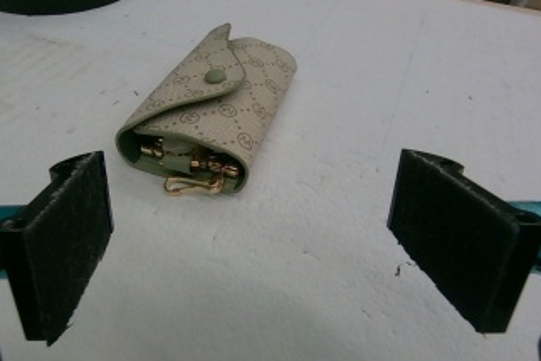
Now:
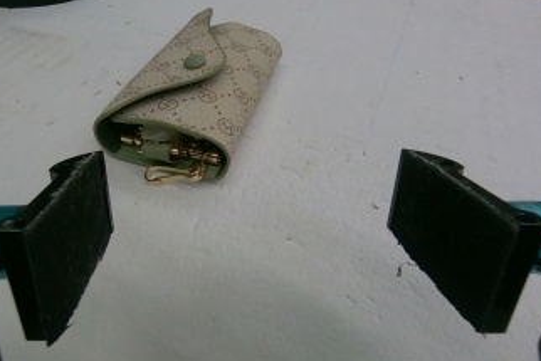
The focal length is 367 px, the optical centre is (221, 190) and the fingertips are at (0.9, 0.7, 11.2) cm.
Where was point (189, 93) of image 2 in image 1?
[209, 107]
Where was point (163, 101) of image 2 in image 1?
[185, 114]
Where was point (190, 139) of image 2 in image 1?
[211, 152]
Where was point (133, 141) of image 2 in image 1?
[153, 152]
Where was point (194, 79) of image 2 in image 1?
[215, 94]
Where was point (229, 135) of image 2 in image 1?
[248, 149]
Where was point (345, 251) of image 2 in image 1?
[360, 266]
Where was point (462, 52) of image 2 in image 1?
[472, 73]
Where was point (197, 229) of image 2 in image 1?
[215, 240]
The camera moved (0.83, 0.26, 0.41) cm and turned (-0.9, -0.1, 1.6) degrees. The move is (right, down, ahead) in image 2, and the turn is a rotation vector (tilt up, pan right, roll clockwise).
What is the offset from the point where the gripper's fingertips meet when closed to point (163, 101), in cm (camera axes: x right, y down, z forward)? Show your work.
Match in image 1: (185, 114)
Lens distortion: small
Without the rotation = (185, 114) rotated by (0.9, 0.1, -1.6) degrees = (183, 109)
Shift in x = 183 - 163 = 20 px
Pixels from centre = 183 - 221 = -38 px
Depth = (focal length · move right - pixels from centre · move ahead) / shift = (367 · 0.83 - (-38) · 0.41) / 20 = (304.61 - (-15.58)) / 20 = 320.19 / 20 = 16.0 cm
Right of the camera = (x - centre x) · depth / focal length = (163 - 221) · 16.0 / 367 = -2.5 cm
Down from the camera = (y - centre y) · depth / focal length = (101 - 190) · 16.0 / 367 = -3.9 cm
Offset = (right, down, depth) - fingertips = (-2.5, -3.9, 16.0) - (0.9, 0.7, 11.2) = (-3.4, -4.6, 4.8) cm
If I closed now, would that point be between the fingertips? no
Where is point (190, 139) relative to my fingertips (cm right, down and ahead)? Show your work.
Match in image 1: (211, 152)
Lens distortion: small
Without the rotation = (211, 152) rotated by (0.9, 0.1, -1.6) degrees = (210, 146)
Shift in x = 210 - 190 = 20 px
Pixels from centre = 210 - 221 = -11 px
Depth = (focal length · move right - pixels from centre · move ahead) / shift = (367 · 0.83 - (-11) · 0.41) / 20 = (304.61 - (-4.51)) / 20 = 309.12 / 20 = 15.5 cm
Right of the camera = (x - centre x) · depth / focal length = (190 - 221) · 15.5 / 367 = -1.3 cm
Down from the camera = (y - centre y) · depth / focal length = (139 - 190) · 15.5 / 367 = -2.2 cm
Offset = (right, down, depth) - fingertips = (-1.3, -2.2, 15.5) - (0.9, 0.7, 11.2) = (-2.2, -2.9, 4.3) cm
If I closed now, would that point be between the fingertips? no
